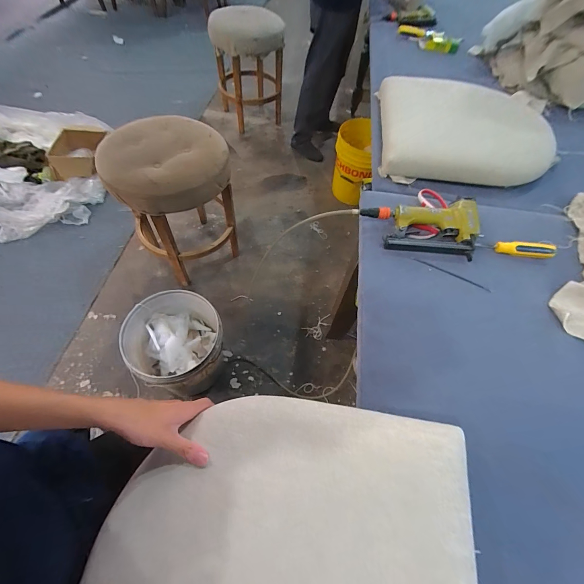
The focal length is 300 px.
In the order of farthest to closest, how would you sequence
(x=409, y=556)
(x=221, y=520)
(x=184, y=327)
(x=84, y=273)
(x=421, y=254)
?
(x=84, y=273) > (x=184, y=327) > (x=421, y=254) > (x=221, y=520) > (x=409, y=556)

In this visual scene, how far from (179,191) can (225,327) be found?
61.4 centimetres

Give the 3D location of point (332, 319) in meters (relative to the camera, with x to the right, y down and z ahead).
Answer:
(0.187, 0.127, 1.379)

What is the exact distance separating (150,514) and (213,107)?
2.579 m

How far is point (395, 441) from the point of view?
15.06 inches

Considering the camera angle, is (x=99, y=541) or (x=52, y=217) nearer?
(x=99, y=541)

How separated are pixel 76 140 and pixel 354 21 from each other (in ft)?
5.734

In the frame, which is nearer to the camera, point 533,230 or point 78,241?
point 533,230

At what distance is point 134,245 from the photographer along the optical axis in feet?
4.935

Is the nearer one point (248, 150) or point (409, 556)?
point (409, 556)

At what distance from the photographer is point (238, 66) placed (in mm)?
1708

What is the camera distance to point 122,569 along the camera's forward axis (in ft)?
1.127

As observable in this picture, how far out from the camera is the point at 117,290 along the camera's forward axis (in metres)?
1.408

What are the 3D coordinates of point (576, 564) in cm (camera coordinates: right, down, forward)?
(37.7, 36.1, 39.1)

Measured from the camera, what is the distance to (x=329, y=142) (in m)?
2.070

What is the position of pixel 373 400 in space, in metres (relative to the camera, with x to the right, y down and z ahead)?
(0.134, 0.180, 0.490)

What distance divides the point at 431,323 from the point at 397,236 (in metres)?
0.194

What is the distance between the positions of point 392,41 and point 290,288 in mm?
1116

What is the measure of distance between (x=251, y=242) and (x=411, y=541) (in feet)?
4.579

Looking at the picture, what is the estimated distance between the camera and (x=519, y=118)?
815mm

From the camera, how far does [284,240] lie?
63.38 inches

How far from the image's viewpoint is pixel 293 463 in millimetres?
380

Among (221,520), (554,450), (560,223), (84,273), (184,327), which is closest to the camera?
(221,520)
